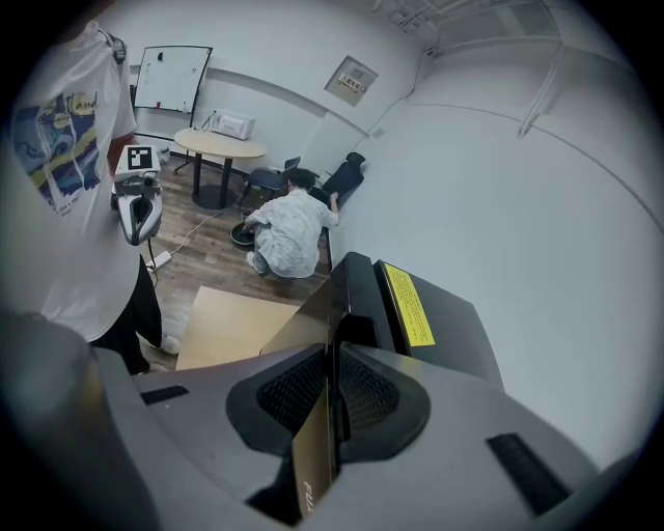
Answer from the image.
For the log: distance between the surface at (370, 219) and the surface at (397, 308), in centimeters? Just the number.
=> 149
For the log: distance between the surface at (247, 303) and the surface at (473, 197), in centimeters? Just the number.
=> 122
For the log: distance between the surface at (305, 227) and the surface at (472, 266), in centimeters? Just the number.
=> 104
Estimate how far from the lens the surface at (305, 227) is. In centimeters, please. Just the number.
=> 110
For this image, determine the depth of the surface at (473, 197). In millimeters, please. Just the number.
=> 670
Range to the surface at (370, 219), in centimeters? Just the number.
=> 149
